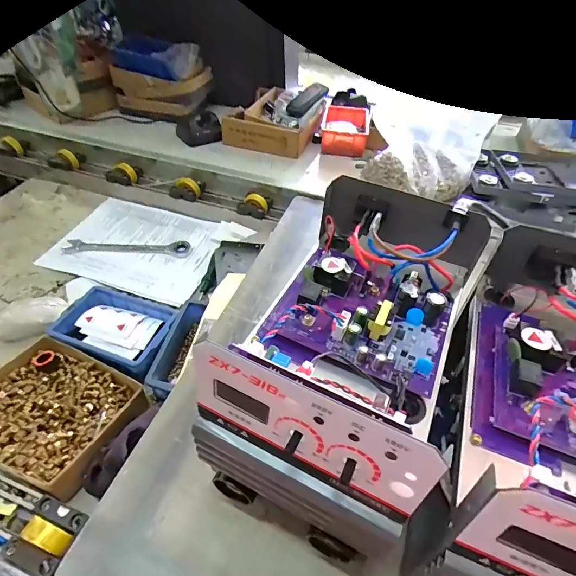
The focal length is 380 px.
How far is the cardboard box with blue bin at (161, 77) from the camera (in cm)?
86.4
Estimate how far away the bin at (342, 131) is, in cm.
82.5
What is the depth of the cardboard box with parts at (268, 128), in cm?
84.8
